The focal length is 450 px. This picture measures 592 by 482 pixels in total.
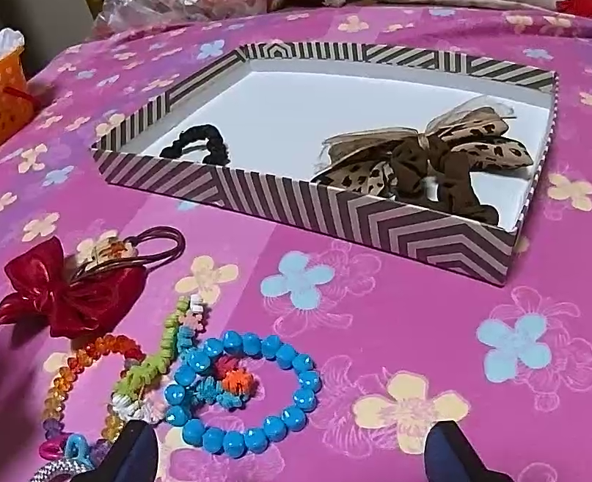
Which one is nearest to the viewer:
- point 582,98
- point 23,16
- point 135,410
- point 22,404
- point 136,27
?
point 135,410

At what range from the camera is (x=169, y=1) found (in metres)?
0.925

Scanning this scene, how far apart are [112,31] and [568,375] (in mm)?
1101

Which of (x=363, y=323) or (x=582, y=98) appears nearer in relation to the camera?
(x=363, y=323)

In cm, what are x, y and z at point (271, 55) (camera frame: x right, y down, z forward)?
(-2.5, -20.5, 46.8)

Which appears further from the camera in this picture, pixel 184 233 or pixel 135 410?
pixel 184 233

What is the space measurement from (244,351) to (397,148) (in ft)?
0.486

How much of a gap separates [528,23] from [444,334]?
1.628 ft

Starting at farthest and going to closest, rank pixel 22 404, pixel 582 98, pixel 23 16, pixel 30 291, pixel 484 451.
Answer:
pixel 23 16
pixel 582 98
pixel 30 291
pixel 22 404
pixel 484 451

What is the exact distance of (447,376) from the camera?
181mm

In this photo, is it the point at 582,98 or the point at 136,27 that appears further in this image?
the point at 136,27

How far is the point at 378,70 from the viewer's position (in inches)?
16.27

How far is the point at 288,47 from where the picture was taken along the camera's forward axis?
1.483 feet

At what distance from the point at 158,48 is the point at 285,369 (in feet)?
2.359

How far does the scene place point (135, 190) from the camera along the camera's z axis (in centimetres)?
35.3

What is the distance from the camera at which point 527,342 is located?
0.609 feet

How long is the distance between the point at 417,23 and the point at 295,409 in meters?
0.542

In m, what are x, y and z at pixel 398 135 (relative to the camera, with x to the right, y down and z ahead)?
(0.063, -0.066, 0.270)

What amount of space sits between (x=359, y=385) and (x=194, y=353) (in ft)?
0.244

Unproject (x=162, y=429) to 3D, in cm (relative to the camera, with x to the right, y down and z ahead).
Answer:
(-6.1, 8.4, 18.6)

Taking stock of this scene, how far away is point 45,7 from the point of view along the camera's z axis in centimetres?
137.0

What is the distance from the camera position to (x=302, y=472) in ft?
0.529

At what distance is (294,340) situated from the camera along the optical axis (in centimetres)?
21.2
